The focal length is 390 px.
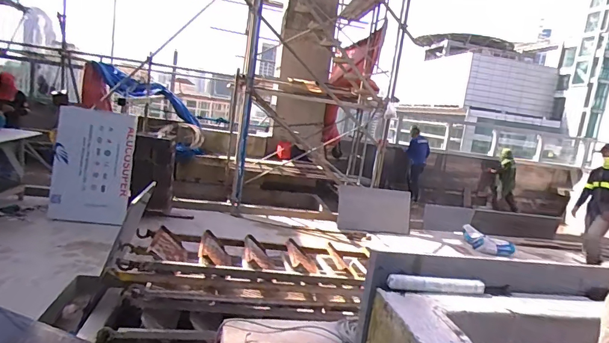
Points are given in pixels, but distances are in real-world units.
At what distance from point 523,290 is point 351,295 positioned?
131.9 cm

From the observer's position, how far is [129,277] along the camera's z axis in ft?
8.079

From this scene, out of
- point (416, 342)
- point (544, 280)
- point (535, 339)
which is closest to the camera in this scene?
point (416, 342)

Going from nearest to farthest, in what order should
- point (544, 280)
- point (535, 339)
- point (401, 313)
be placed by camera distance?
1. point (401, 313)
2. point (535, 339)
3. point (544, 280)

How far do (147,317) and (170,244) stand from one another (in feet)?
1.605

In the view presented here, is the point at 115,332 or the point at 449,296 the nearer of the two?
the point at 449,296

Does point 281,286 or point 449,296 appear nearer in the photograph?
point 449,296

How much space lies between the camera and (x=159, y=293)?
94.90 inches

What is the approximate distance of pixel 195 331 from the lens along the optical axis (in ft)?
8.110

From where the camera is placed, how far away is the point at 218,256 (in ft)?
8.526

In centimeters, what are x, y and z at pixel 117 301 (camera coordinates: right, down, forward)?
(-121.8, 84.7, 255.9)

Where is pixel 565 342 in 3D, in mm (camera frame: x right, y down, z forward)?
(809, 530, 1218)

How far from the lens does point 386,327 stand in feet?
3.845

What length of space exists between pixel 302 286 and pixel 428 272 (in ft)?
4.423

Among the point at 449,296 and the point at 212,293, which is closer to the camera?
the point at 449,296

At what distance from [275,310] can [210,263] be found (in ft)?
1.658

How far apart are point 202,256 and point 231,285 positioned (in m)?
0.269

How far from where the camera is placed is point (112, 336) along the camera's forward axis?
95.39 inches

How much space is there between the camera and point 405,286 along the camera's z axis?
1262 millimetres

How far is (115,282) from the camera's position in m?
2.477

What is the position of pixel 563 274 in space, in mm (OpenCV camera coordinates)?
(902, 359, 1371)

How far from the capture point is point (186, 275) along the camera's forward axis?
242.5cm

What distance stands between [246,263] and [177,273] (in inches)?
16.86
